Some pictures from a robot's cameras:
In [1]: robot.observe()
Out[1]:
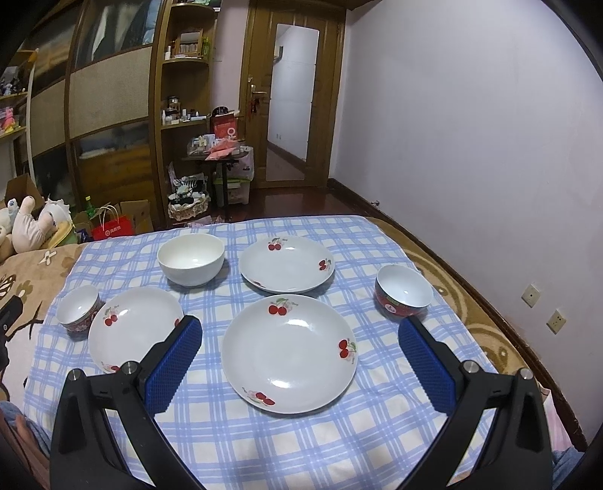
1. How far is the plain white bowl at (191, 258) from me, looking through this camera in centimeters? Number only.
45.2
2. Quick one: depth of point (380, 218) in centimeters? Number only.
172.7
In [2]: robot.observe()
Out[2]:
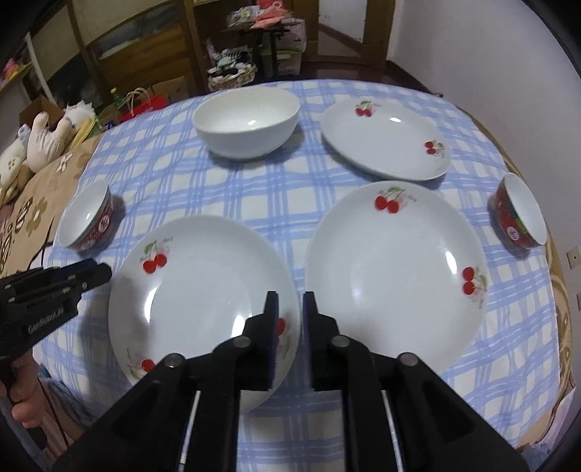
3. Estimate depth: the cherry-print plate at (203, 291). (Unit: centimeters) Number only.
19.5
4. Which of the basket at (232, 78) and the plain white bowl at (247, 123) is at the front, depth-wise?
plain white bowl
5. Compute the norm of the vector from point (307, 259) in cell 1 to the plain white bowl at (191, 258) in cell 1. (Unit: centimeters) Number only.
25.0
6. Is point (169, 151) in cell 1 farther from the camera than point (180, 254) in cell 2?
yes
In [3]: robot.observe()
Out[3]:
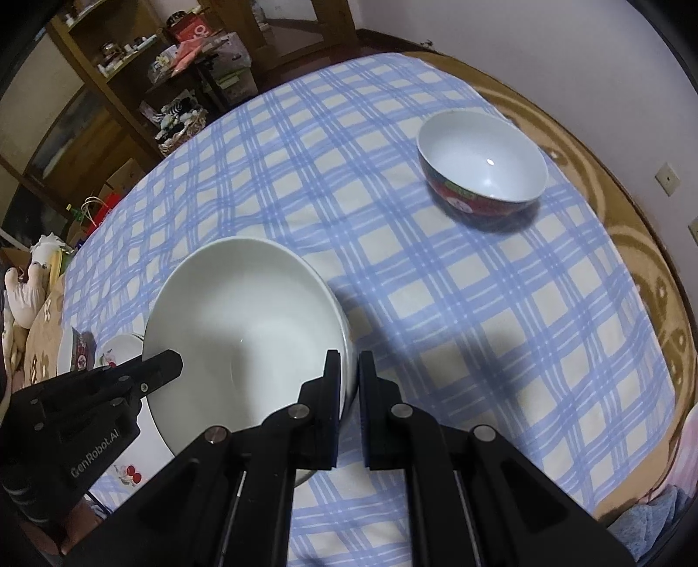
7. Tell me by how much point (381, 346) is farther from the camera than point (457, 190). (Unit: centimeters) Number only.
2.5
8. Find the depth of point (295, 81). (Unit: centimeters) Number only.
34.8
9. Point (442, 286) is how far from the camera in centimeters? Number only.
19.0
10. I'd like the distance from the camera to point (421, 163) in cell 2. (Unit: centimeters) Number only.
25.5
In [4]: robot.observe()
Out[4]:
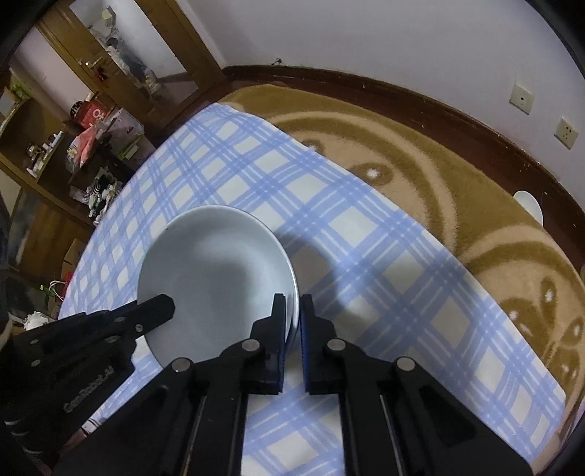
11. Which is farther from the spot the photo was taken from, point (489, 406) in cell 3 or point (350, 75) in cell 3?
point (350, 75) in cell 3
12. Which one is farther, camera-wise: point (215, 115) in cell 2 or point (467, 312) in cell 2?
point (215, 115) in cell 2
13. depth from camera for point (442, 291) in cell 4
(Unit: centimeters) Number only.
13.4
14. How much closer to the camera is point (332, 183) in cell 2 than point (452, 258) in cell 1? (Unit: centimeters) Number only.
90.6
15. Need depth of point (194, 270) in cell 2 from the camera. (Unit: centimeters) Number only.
20.3
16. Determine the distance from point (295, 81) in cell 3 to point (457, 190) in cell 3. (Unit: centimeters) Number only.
37.7
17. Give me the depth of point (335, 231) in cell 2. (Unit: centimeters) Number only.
20.1
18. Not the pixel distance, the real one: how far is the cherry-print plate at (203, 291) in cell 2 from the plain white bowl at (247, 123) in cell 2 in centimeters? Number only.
23.7
